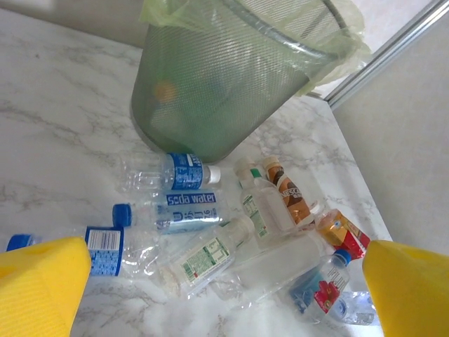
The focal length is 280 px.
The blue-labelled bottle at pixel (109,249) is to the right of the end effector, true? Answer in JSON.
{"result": false}
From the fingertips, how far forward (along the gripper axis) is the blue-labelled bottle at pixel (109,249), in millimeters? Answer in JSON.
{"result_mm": 150}
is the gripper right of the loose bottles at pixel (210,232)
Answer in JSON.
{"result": true}
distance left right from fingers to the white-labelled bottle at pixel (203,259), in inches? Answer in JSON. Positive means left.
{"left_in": 1.2}
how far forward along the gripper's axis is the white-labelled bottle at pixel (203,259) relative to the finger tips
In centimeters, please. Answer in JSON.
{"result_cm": 17.8}
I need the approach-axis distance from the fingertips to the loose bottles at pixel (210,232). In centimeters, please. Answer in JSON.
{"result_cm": 22.2}
